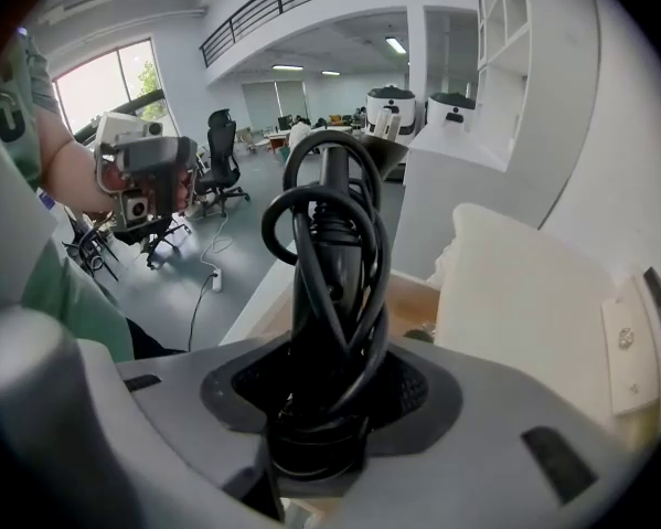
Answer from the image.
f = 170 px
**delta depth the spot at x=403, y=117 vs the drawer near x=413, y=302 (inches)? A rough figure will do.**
41 inches

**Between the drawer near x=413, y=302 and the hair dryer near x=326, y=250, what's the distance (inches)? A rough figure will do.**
10 inches

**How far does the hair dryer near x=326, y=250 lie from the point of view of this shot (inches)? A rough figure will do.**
3 inches

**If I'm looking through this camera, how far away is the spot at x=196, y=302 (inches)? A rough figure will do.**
42 inches

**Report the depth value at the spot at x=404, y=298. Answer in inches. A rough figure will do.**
11 inches

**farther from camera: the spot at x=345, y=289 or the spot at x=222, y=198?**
The spot at x=222, y=198

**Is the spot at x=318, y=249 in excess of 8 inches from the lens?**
No

